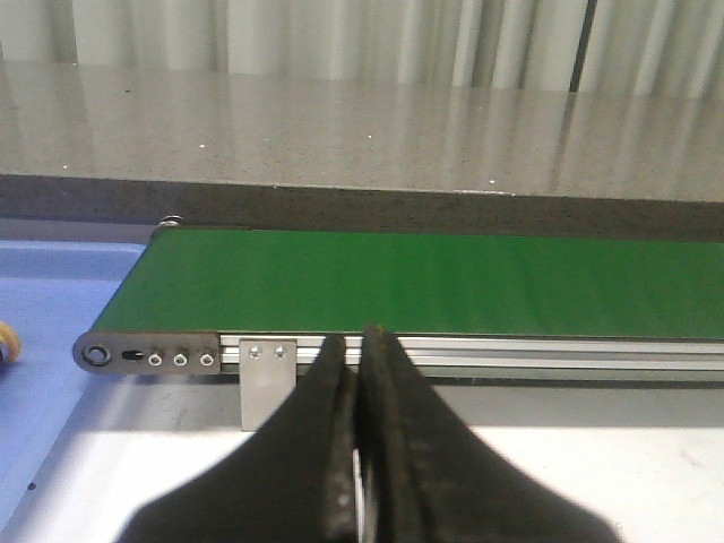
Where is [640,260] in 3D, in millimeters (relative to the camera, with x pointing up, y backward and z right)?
(-11, -442, 220)

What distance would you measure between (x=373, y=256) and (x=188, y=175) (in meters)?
0.195

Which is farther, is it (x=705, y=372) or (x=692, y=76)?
(x=692, y=76)

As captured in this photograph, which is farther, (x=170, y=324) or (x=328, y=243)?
(x=328, y=243)

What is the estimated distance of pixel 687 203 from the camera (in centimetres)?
52.2

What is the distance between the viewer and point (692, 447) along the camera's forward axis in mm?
360

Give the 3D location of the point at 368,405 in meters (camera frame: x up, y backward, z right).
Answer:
(-0.030, -0.106, 0.001)

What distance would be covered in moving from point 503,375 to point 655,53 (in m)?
1.008

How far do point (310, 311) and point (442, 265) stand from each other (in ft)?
0.386

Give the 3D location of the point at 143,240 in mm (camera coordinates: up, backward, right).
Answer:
(6, -514, -203)

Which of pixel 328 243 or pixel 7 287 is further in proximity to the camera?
pixel 7 287

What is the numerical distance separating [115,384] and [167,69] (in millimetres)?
823

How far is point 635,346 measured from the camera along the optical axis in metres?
0.345

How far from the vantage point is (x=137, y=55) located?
3.497 feet

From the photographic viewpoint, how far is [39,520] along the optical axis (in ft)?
0.944

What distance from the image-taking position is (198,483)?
0.065 metres

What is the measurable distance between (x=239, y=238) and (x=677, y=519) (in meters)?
0.344

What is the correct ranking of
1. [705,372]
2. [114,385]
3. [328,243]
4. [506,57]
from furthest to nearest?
[506,57] → [328,243] → [114,385] → [705,372]

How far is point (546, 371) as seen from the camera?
1.154ft

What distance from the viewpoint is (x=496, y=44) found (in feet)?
3.584

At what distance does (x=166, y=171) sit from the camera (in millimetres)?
512

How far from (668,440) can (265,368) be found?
26.4 cm

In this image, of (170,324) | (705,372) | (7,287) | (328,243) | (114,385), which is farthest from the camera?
(7,287)
